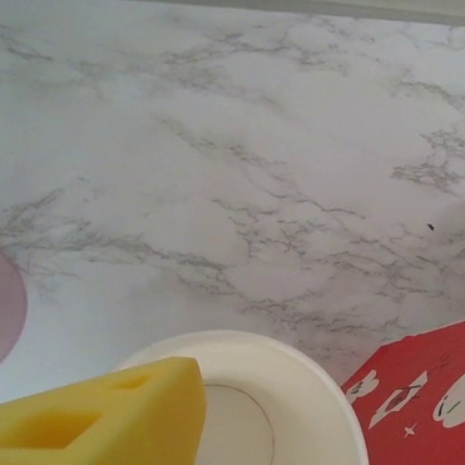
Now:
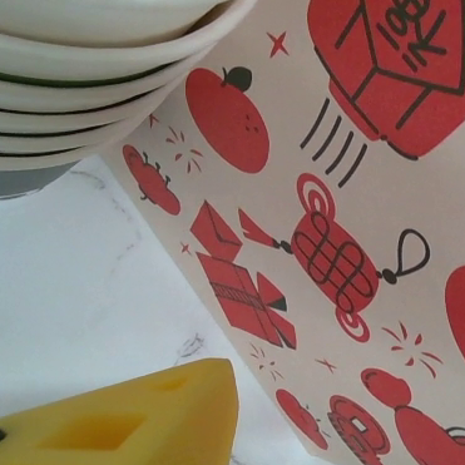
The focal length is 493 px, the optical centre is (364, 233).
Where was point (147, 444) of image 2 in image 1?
on the gripper
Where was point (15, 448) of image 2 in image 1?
on the gripper
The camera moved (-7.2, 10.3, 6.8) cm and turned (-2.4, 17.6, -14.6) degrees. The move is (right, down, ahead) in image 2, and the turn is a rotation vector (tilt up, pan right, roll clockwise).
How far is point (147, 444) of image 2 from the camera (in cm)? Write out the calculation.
Same point in image 1: it moves with the camera, so can't triangulate
Depth ≈ 6.2 cm
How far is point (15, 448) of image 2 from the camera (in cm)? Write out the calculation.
Same point in image 1: it moves with the camera, so can't triangulate
Depth ≈ 6.1 cm
